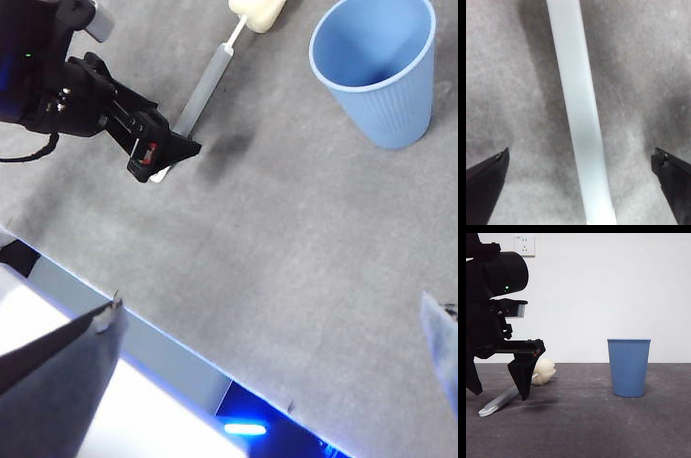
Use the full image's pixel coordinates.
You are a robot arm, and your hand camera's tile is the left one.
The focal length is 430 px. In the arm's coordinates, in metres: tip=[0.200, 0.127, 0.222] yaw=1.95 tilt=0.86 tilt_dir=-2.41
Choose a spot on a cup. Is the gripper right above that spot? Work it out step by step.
Cup: pixel (378, 70)
Spot straight below the gripper: (386, 374)
Error right in the image ≈ 0.024 m
Error up in the image ≈ 0.231 m
Image right, in the arm's axes = (cos(yaw), sin(yaw)) = (cos(1.95), sin(1.95)) = (-0.370, 0.929)
Image up, in the arm's axes = (-sin(yaw), cos(yaw)) = (-0.929, -0.370)
Move = error right · image right + error up · image up = 0.024 · (-0.370, 0.929) + 0.231 · (-0.929, -0.370) = (-0.223, -0.063) m
New position = tip + move = (0.200, 0.127) + (-0.223, -0.063) = (-0.023, 0.064) m
Length of the move = √((-0.223)² + (-0.063)²) = 0.232 m
Lined up (within 0.02 m)? 0.232 ≥ 0.02, so no
